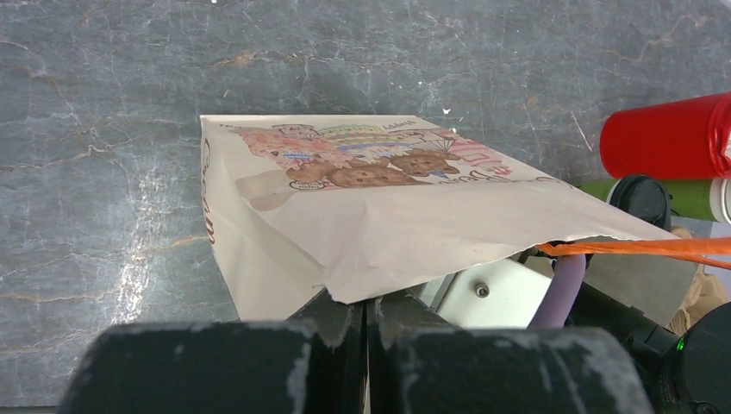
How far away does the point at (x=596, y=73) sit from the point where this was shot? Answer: Looks like 0.539 m.
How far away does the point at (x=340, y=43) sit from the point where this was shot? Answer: Looks like 0.390 m.
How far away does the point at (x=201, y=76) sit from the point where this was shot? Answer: Looks like 0.342 m.
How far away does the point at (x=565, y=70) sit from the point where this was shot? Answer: Looks like 0.516 m.
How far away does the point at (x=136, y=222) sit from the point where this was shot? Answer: Looks like 0.328 m.
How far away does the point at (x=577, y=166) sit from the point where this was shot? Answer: Looks like 0.533 m.
